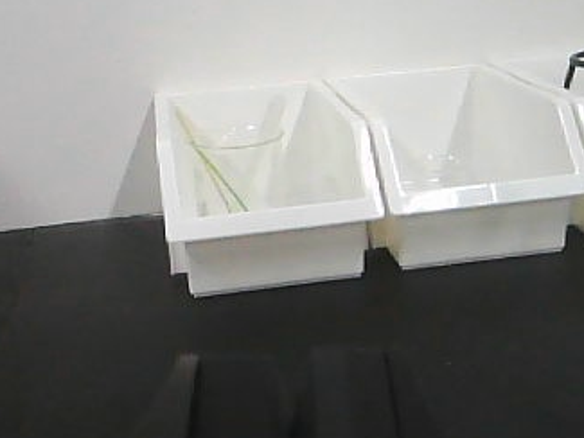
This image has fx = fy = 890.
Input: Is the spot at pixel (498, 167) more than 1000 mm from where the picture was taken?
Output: No
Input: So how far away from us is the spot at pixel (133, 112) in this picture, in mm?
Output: Close to 815 mm.
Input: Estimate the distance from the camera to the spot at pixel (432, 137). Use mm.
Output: Depth: 858 mm.
